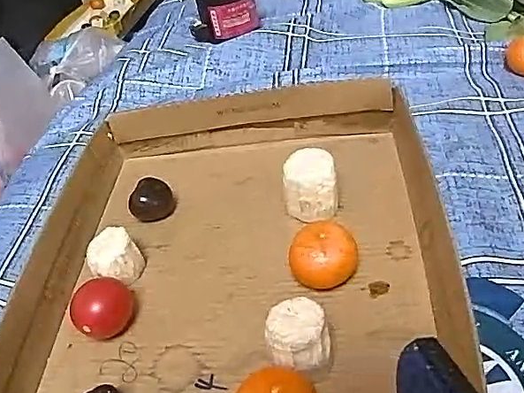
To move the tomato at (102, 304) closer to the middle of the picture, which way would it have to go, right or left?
right
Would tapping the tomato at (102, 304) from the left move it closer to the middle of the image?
yes
